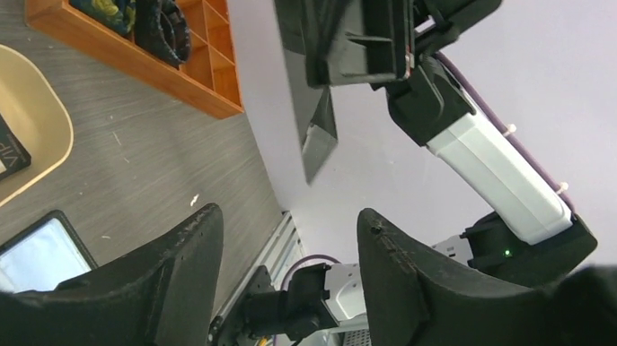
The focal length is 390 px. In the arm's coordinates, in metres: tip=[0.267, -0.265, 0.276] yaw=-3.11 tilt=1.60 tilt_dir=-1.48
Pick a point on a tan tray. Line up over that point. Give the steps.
Tan tray: pixel (23, 96)
Spot straight below the gripper: left of the picture
Error right in the picture ≈ -0.031 m (measured parallel to the ground, though from here the point appears right of the landing spot)
Error up in the picture ≈ 0.173 m
Picture right, in the arm's axes = (cos(yaw), sin(yaw)) = (cos(-3.11), sin(-3.11)) = (-1.000, -0.032)
Picture up, in the arm's axes = (-sin(yaw), cos(yaw)) = (0.032, -1.000)
Move = error right × picture right + error up × picture up = -0.031 × (-1.000, -0.032) + 0.173 × (0.032, -1.000) = (0.037, -0.172) m
Goal = tip + move = (0.267, -0.265) + (0.037, -0.172) = (0.304, -0.437) m
Length of the move = √(0.037² + (-0.172)²) = 0.176 m
Lined up before the move (within 0.02 m)? 0.176 ≥ 0.02, so no
